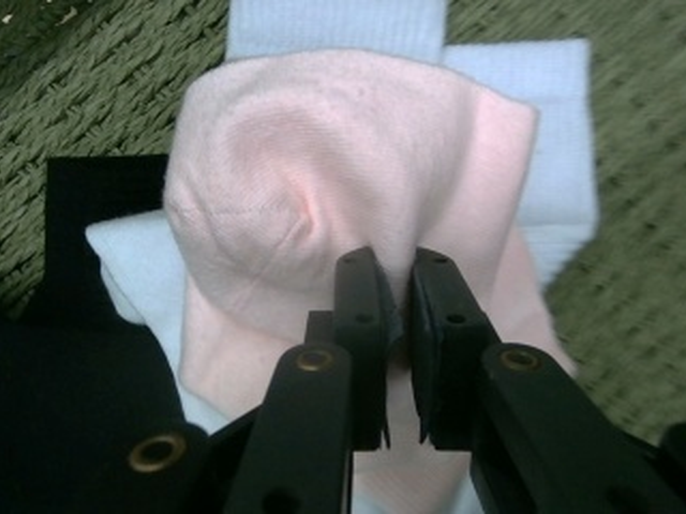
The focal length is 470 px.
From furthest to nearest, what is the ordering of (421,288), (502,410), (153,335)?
(153,335) > (421,288) > (502,410)

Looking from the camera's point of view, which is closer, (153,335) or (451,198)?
(451,198)

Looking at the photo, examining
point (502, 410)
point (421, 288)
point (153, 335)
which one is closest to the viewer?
point (502, 410)

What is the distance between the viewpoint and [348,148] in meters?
0.093

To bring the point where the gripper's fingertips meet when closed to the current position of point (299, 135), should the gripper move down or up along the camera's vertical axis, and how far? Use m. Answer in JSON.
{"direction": "up", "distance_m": 0.032}

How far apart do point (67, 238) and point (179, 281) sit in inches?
1.73

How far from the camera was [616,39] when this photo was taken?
158 mm

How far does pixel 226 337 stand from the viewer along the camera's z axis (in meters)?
0.109

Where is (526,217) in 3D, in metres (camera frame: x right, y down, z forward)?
(0.058, -0.013, 0.147)

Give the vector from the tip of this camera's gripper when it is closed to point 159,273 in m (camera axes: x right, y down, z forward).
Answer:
(-0.063, -0.003, 0.019)

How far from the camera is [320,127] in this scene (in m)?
0.092

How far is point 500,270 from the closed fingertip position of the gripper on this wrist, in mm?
30

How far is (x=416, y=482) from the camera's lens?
0.107 m

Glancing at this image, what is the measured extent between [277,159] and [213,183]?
0.014 m

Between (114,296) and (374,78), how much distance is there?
101 mm

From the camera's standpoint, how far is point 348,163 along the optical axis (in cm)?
9.4

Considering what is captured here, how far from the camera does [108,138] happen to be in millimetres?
158

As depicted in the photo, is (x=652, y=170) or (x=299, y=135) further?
(x=652, y=170)

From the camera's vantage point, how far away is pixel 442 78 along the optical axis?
0.335 feet

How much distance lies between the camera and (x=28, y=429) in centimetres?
14.2

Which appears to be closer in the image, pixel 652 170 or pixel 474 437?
pixel 474 437

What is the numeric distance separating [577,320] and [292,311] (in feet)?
0.341

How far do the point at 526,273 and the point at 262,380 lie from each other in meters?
0.070

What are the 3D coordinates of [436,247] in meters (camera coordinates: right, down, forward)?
(0.022, -0.002, 0.111)

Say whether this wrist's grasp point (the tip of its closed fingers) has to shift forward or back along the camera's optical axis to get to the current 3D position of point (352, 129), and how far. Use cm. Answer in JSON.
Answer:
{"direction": "back", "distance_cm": 2.1}

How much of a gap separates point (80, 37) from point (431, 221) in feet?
0.458

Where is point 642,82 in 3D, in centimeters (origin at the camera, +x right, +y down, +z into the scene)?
(10.2, -6.0, 15.7)
